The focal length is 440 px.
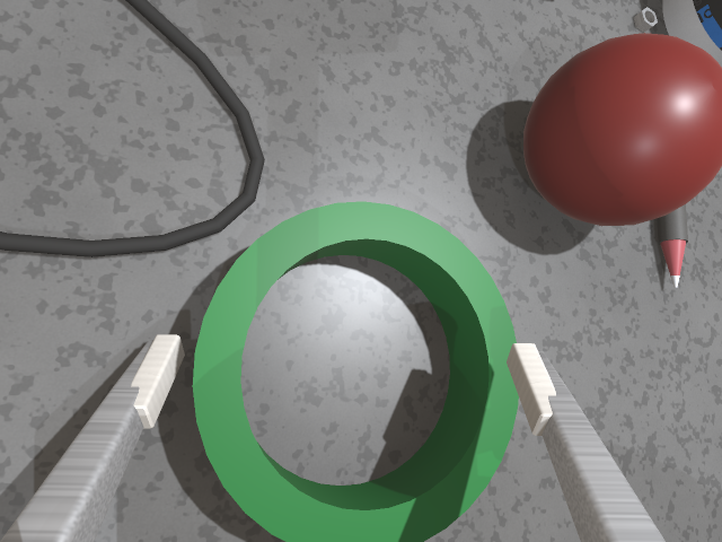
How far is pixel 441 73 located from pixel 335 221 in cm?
9.5

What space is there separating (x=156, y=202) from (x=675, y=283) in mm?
216

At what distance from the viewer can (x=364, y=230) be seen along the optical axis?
0.439ft

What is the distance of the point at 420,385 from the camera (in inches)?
6.19

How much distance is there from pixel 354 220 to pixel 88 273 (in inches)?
3.12

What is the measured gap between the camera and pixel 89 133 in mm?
135

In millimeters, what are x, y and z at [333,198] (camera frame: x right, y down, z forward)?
(-10, -26, 158)

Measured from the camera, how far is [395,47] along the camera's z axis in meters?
0.178

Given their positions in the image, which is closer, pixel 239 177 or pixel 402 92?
pixel 239 177

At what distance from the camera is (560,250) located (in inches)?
7.43

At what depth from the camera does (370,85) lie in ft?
0.563

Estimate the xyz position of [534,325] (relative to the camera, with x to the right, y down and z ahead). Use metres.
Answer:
(0.069, 0.022, 0.178)

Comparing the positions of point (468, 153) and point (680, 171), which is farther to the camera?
point (468, 153)

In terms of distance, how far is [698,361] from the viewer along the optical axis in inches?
8.05

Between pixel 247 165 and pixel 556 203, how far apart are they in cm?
11.3

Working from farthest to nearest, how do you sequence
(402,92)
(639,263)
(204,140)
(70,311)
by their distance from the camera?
(639,263)
(402,92)
(204,140)
(70,311)

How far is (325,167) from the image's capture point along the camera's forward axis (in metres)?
0.159
